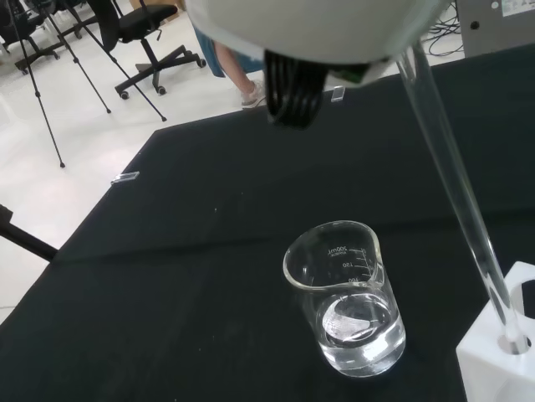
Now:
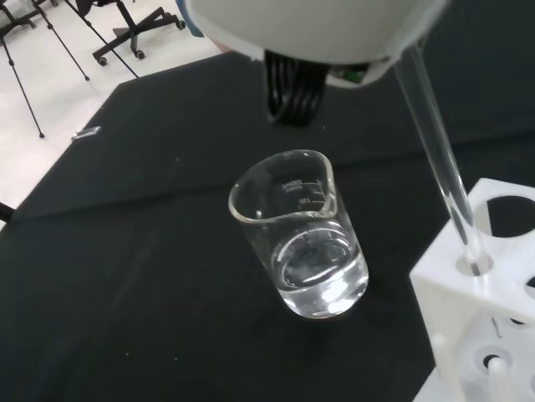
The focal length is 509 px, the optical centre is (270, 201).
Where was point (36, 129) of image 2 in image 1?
[57, 158]
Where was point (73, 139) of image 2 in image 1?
[113, 183]
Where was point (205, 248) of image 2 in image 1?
[246, 300]
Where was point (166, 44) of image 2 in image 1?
[187, 81]
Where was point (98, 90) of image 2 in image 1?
[119, 122]
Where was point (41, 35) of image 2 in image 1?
[64, 66]
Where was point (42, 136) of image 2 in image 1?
[62, 165]
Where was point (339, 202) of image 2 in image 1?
[384, 272]
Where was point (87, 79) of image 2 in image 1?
[108, 111]
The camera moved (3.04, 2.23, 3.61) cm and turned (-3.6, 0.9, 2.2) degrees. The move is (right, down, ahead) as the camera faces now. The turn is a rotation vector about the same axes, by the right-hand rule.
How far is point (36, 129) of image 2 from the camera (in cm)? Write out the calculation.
Match in image 1: (57, 158)
Lens distortion: small
Corrected for the turn = (57, 158) rotated by (3.6, -0.9, -2.2) degrees = (44, 134)
Disparity in x = 44 − 36 = 8 px, too small to triangulate
Depth ≈ 303.9 cm
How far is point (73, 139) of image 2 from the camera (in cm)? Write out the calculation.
Match in image 1: (113, 183)
Lens distortion: small
Corrected for the turn = (113, 183) rotated by (3.6, -0.9, -2.2) degrees = (102, 157)
Disparity in x = 102 − 73 = 29 px
Pixels from centre = 102 − 270 = -168 px
Depth = (focal length × move right − pixels from centre × move ahead) / disparity = (509 × 3.04 − (-168) × 3.61) / 29 = (1547.36 − (-606.48)) / 29 = 2153.84 / 29 = 74.3 cm
